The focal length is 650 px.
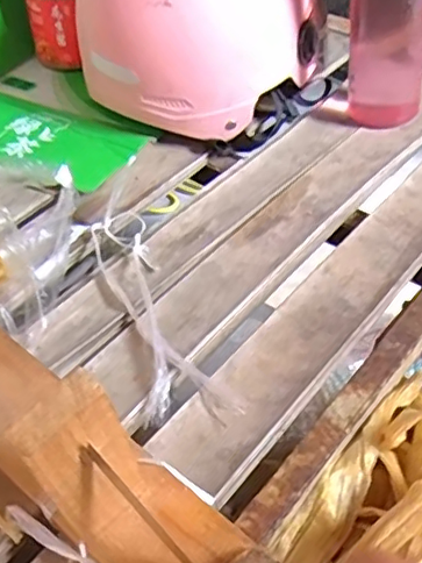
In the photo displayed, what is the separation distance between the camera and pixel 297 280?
3.556 feet

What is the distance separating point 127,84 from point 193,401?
30.8cm

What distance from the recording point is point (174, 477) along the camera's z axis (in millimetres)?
354

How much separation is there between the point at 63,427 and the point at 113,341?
18.7 centimetres

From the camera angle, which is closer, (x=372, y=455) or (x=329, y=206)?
(x=372, y=455)

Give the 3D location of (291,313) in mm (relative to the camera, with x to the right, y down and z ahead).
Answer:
(57, 23, 461)

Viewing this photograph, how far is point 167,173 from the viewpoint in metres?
0.59

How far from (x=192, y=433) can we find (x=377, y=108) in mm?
387

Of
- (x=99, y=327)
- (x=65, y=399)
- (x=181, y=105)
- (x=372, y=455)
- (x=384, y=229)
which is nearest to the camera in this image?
(x=65, y=399)

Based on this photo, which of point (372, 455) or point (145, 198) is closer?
point (372, 455)

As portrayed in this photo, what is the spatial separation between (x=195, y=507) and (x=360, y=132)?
1.331 ft

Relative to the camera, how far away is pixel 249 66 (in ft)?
1.90

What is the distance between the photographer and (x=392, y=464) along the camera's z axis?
0.40 meters

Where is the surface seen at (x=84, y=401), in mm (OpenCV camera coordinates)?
(-53, 50, 271)

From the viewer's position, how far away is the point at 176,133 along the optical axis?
23.86 inches

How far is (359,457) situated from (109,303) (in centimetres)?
20.8

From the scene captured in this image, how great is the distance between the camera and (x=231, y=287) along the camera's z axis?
1.578ft

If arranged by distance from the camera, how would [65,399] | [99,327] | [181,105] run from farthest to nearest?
[181,105] → [99,327] → [65,399]

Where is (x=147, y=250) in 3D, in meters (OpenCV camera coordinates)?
(-0.049, -0.024, 0.507)

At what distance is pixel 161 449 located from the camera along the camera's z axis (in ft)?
1.29

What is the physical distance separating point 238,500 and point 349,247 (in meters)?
0.21

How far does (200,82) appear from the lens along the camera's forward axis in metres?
0.57
